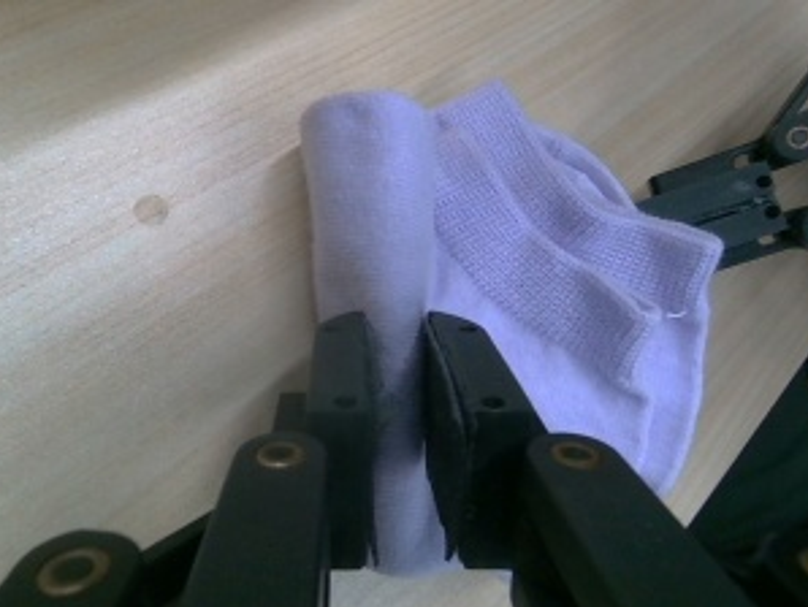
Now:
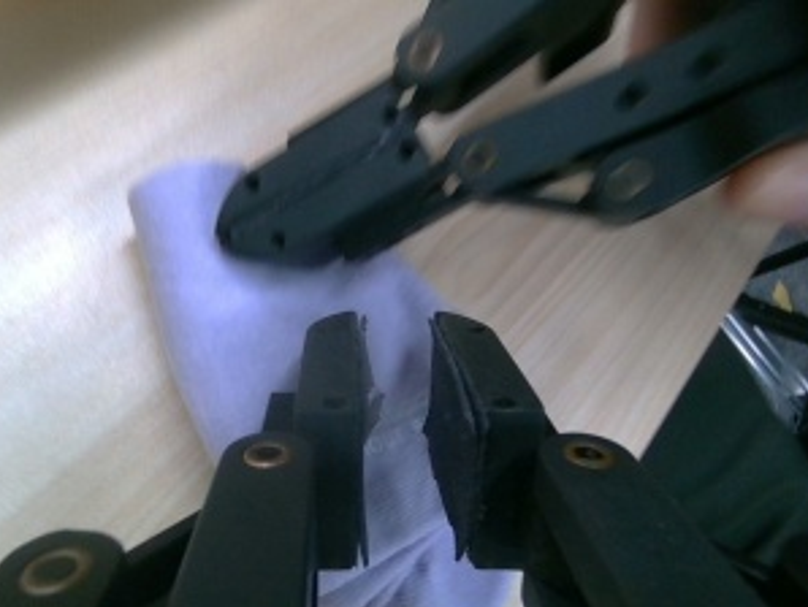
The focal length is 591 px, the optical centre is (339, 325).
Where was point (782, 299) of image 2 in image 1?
hidden
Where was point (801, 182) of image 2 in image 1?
out of view
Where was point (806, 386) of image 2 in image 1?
hidden
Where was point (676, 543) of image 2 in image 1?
on the gripper
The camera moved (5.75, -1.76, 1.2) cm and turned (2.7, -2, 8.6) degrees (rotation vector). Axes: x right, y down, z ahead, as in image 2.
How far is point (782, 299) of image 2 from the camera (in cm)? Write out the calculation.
In image 1: hidden, so can't triangulate
Depth by eye ≈ 107.2 cm
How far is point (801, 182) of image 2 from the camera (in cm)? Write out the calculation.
In image 1: out of view, so can't triangulate
Depth by eye ≈ 8.7 cm
